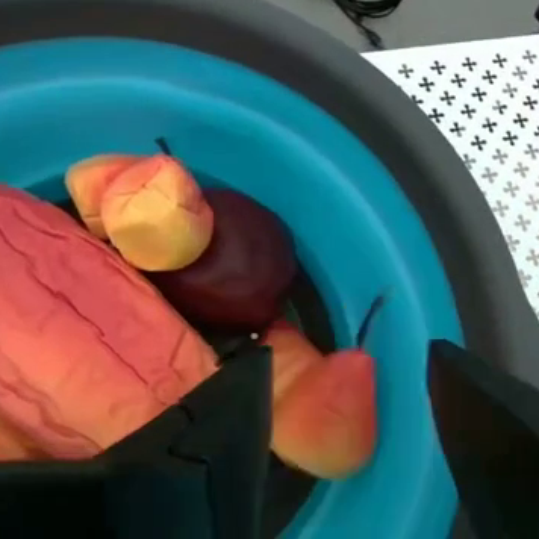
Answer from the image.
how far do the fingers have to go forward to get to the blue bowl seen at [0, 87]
The blue bowl seen at [0, 87] is 4.7 centimeters ahead.
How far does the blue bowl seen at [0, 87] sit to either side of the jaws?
It's 9.4 centimeters to the left.
